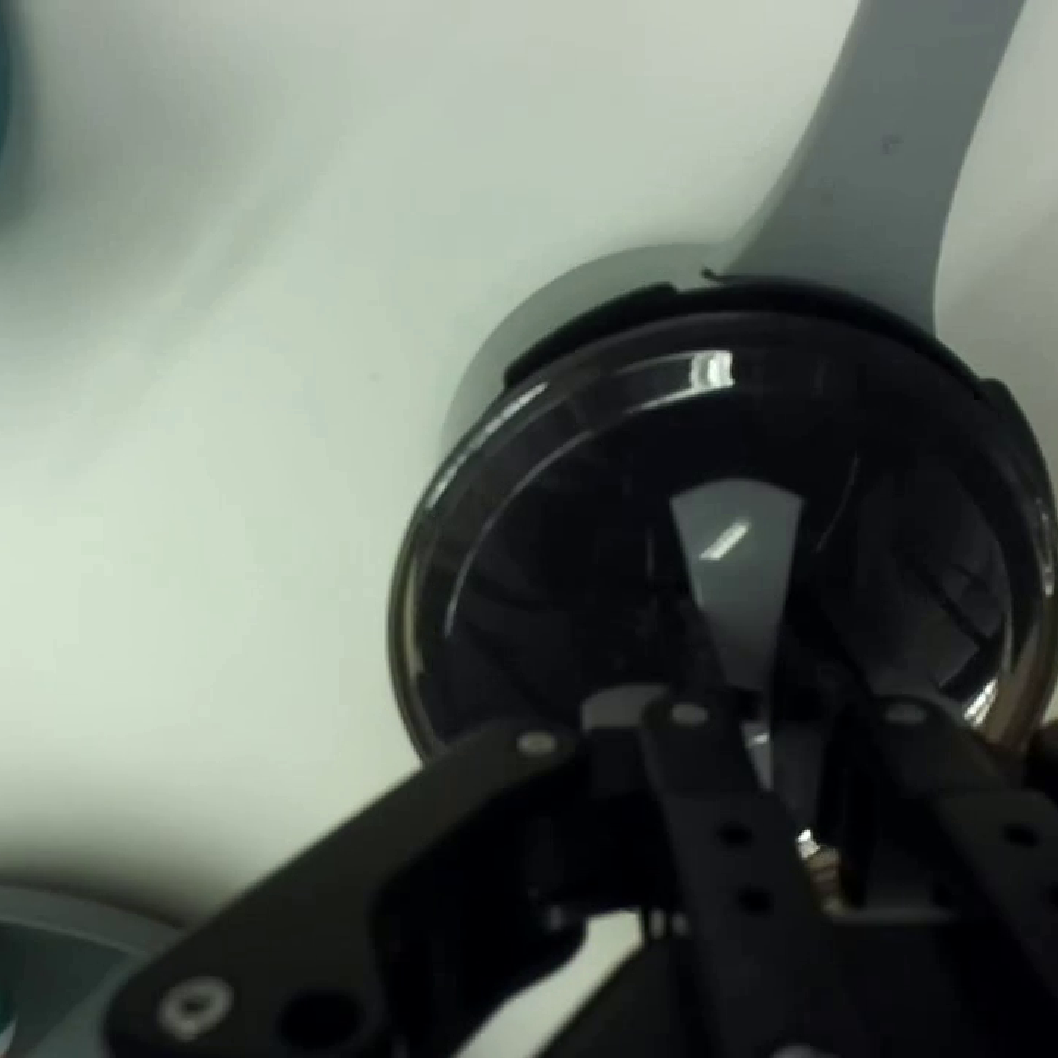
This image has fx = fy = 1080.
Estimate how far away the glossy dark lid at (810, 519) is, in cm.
18.0
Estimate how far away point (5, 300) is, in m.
0.249
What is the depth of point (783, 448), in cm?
17.2
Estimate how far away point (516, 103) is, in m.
0.239
